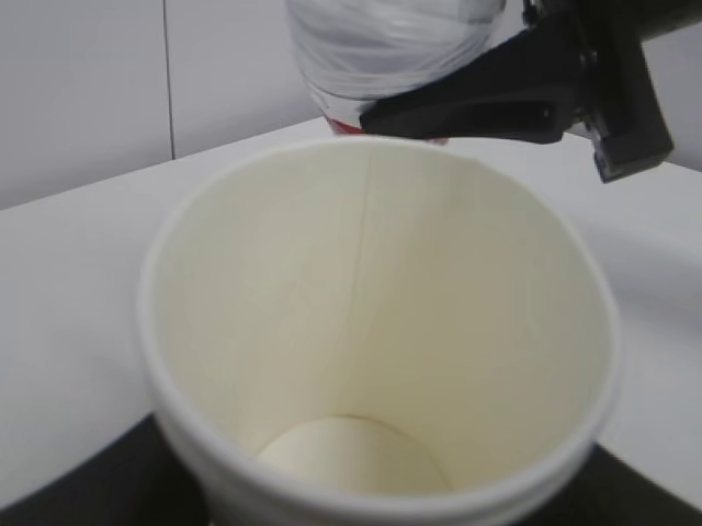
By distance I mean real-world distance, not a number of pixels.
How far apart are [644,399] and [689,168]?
42.4 centimetres

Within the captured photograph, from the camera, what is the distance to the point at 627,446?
229mm

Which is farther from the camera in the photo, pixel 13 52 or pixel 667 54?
pixel 667 54

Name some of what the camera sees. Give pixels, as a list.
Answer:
- cup (373, 328)

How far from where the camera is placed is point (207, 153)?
448mm

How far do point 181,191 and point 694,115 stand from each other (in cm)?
51.2

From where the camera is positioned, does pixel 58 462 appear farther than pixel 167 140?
No

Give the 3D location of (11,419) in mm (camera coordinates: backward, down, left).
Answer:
(-205, 66, 128)

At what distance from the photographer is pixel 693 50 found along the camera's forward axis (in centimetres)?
53.7

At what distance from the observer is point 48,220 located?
328 mm

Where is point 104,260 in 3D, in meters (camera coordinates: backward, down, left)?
(-0.300, 0.008, 0.136)

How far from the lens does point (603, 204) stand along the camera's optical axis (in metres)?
0.457

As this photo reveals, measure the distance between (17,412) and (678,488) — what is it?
258 mm

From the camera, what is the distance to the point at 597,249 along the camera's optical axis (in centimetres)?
38.3

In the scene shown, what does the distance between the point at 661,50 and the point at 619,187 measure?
17.2 cm

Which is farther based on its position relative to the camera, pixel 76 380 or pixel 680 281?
pixel 680 281

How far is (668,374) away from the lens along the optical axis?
10.76 inches

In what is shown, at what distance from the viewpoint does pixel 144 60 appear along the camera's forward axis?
388mm
